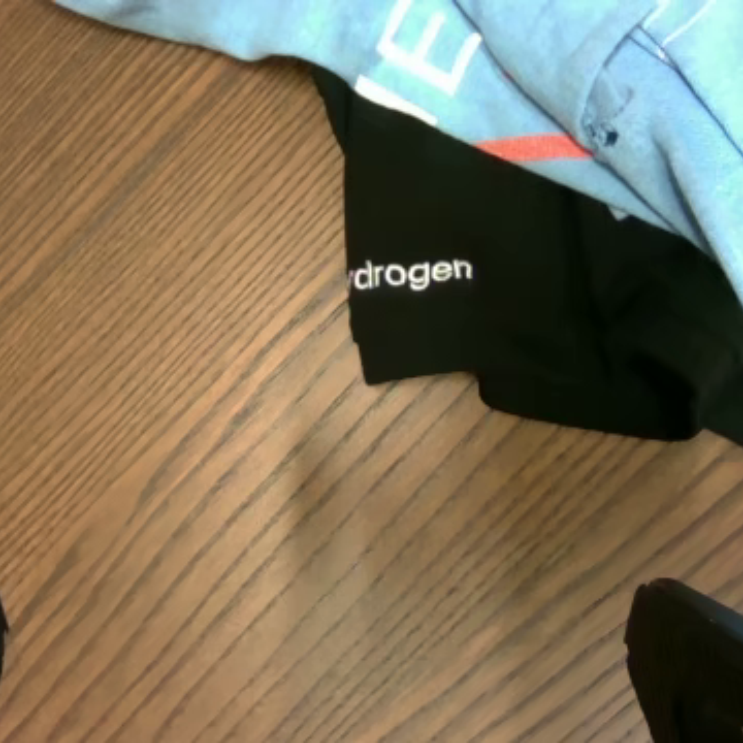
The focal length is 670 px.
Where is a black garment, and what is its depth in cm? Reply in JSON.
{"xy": [541, 296], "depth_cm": 21.4}
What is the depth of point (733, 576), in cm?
21.0
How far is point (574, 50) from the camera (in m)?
0.20
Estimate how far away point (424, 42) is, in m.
0.22
